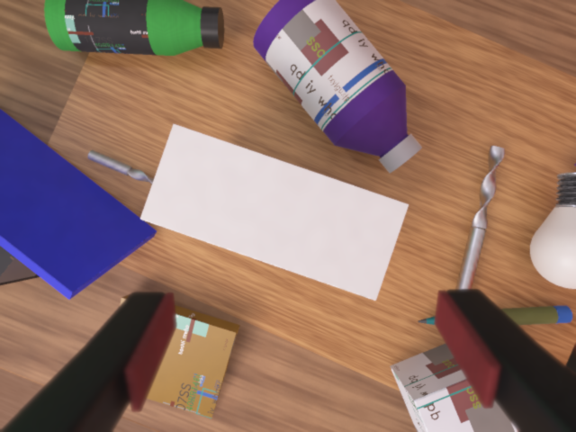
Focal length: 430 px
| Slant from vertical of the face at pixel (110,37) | 39 deg |
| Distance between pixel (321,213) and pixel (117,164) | 196 mm |
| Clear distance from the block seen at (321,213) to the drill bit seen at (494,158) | 81 mm |
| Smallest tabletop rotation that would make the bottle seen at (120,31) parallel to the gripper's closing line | 3 deg |
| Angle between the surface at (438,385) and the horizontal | 89 deg |
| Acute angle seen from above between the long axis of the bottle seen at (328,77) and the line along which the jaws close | 51 deg |
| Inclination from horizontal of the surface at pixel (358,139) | 62 deg |
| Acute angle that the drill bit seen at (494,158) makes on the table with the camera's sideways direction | 76 deg |
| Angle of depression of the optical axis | 89 deg |
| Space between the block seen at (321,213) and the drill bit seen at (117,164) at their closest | 15 mm |
